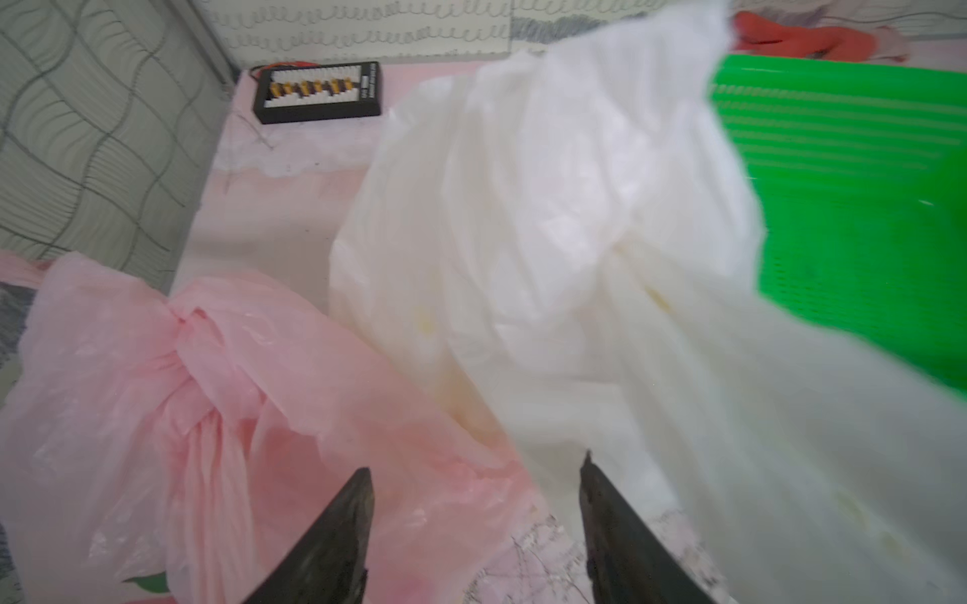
How far away is the green perforated plastic basket at pixel <851, 137> from the hand's fingertips? Answer: Around 447 mm
